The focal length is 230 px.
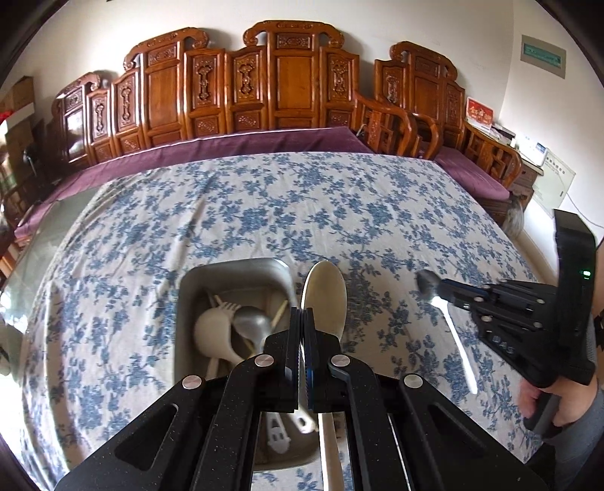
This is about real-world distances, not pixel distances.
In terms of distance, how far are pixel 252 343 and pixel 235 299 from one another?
2.72 inches

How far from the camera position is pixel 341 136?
3.279 ft

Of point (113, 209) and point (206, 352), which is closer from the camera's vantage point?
point (206, 352)

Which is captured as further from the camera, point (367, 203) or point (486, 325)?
point (367, 203)

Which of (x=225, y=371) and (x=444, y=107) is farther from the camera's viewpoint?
(x=444, y=107)

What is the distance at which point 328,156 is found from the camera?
22.54 inches

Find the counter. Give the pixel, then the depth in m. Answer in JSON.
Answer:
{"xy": [264, 196], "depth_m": 0.431}

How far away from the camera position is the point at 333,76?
938mm

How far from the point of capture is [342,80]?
95.3 centimetres

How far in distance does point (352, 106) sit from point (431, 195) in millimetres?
856

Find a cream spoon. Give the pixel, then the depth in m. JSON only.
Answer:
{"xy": [325, 298], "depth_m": 0.135}

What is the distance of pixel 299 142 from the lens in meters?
0.926

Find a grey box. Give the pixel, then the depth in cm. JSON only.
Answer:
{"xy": [234, 271], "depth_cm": 25.8}

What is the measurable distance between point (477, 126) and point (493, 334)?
1.787 metres

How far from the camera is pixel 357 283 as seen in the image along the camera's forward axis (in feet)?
0.993

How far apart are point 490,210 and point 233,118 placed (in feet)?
4.600

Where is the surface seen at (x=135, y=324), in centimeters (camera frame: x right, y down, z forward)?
(-21.7, 8.8, 23.7)

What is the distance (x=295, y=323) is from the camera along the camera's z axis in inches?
4.25

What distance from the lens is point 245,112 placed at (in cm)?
99.3

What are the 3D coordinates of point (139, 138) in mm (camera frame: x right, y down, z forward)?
(-904, -659, 934)
